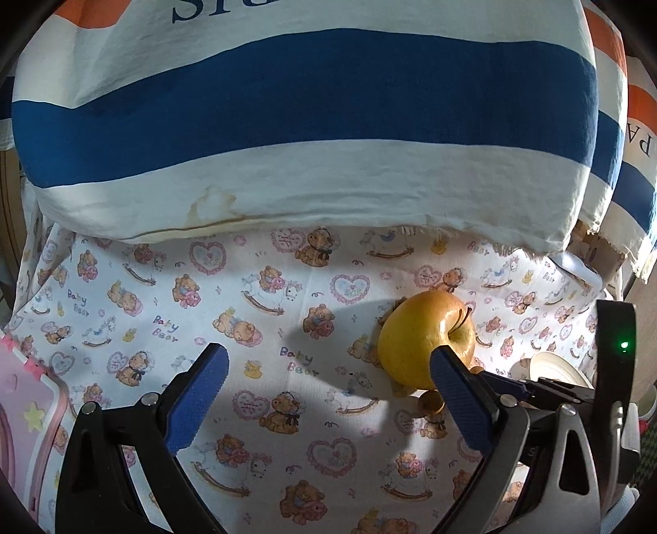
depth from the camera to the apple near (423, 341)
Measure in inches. 6.9 inches
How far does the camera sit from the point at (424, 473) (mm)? 140 millimeters
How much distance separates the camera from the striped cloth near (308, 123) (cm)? 10.6 centimeters
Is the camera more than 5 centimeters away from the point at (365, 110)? Yes
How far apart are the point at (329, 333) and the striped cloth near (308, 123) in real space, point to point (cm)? 18.5 centimeters
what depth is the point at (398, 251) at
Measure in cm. 20.7 centimeters
